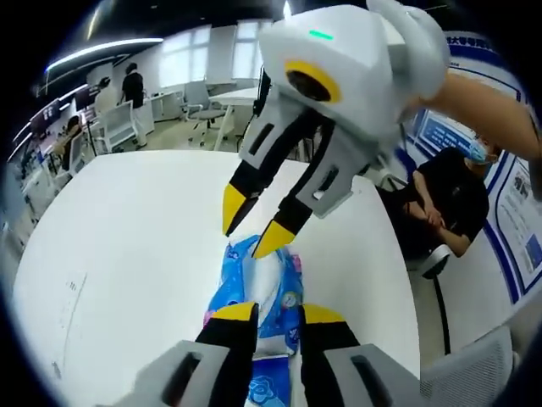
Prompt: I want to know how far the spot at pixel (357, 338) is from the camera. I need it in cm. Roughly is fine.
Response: The camera is 18 cm from the spot at pixel (357, 338).

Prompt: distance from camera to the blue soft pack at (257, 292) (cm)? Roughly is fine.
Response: Looks like 16 cm.

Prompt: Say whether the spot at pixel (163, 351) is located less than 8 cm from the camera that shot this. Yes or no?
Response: no

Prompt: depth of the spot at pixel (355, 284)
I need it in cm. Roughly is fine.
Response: It's about 24 cm away.

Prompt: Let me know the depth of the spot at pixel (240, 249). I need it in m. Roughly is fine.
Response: 0.20 m, roughly.

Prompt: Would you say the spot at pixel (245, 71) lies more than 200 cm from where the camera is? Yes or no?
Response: yes

